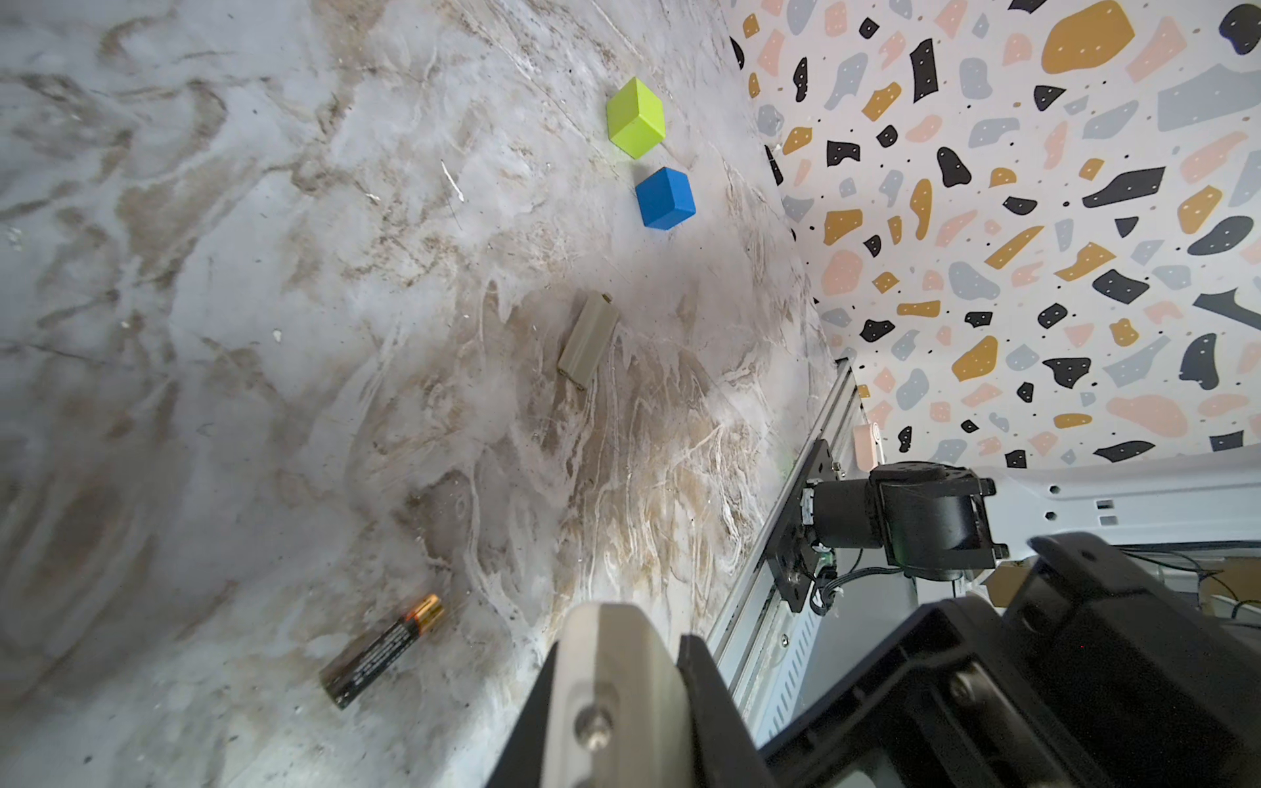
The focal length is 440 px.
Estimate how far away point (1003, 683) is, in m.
0.097
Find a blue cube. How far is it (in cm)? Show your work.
Position in the image: (663, 192)
Edges: (639, 205), (691, 191)
Size in the image = √((691 - 639)² + (205 - 191)²) = 54 px
Actual size ≈ 4.0 cm
Distance from the camera = focal length · actual size / size in the image = 440 · 4.0 / 54 = 32.6 cm
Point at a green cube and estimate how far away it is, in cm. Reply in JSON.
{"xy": [637, 113], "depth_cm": 30.5}
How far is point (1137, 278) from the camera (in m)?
0.498
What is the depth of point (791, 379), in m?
0.503
